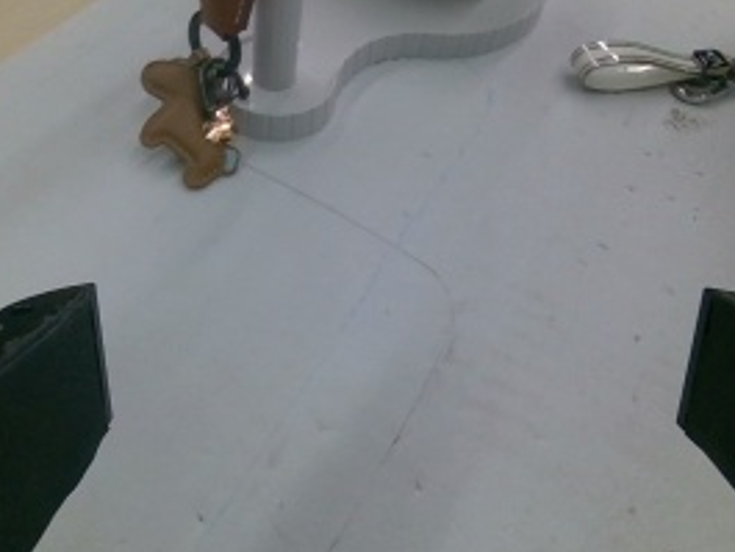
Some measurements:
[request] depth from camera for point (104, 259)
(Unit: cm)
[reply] The depth is 22.3cm.
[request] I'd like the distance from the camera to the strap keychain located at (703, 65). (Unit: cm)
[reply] It's 33.2cm away.
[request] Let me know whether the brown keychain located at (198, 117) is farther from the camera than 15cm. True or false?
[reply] True
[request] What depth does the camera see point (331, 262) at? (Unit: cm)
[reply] Approximately 24.0cm.
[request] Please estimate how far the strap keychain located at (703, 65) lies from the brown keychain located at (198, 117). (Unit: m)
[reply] About 0.269m.
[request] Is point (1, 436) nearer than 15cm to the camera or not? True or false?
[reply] True
